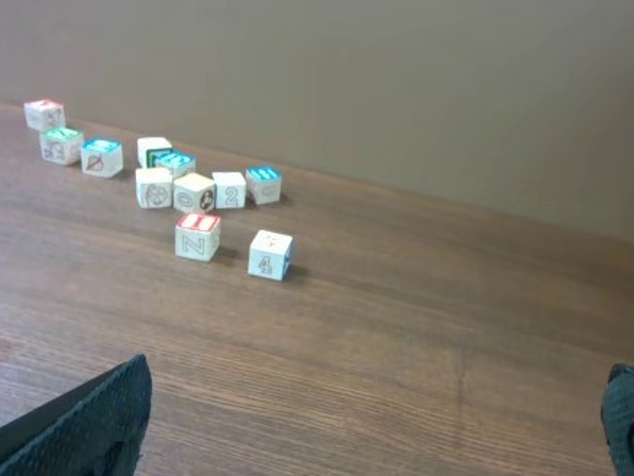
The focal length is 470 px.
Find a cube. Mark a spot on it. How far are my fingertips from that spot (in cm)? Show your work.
Where the fingertips would meet: at (376, 386), depth ≈ 9.5 cm
Cube: at (271, 246), depth ≈ 39.8 cm
Ahead = object depth - fingertip depth = 39.8 - 9.5 = 30.3 cm
Right of the fingertips ≈ -9.0 cm
Down from the fingertips ≈ -0.7 cm
Total distance = √(ahead² + right² + down²) = √(30.3² + (-9.0)² + (-0.7)²) = 31.6 cm
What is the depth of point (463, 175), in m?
0.620
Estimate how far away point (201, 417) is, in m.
0.278
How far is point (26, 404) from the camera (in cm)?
26.2
